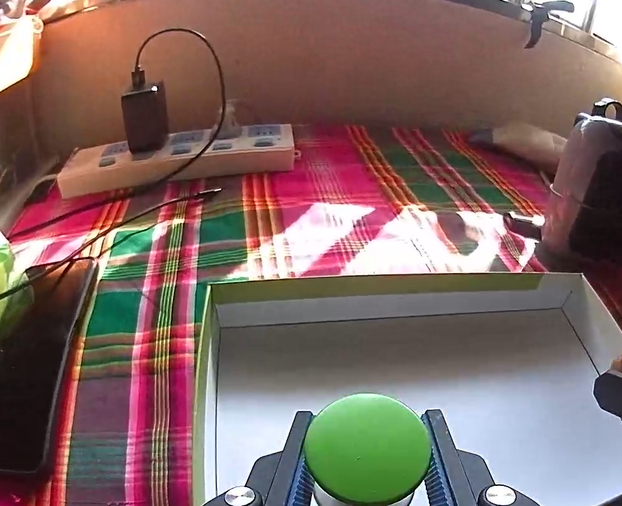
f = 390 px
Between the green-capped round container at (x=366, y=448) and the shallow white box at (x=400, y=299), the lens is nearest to the green-capped round container.
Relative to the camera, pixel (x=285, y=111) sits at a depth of 49.7 centimeters.
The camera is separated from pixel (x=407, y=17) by 43.1 centimeters.
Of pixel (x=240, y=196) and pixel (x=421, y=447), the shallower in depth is pixel (x=421, y=447).
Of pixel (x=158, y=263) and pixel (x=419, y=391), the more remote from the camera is pixel (x=158, y=263).
